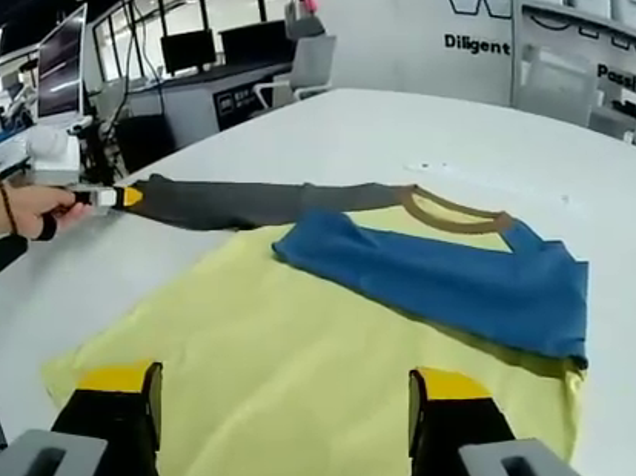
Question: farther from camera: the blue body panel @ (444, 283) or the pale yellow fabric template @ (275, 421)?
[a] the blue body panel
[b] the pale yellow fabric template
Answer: a

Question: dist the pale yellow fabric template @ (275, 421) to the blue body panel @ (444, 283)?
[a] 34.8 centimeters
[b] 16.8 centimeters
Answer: b

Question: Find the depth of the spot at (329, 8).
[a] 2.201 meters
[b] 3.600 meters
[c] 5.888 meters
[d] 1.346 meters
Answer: a

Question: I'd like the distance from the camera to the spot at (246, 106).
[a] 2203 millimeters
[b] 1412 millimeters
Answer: a

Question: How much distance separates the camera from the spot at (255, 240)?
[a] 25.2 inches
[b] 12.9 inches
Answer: b

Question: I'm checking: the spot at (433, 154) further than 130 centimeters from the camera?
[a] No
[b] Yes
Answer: a

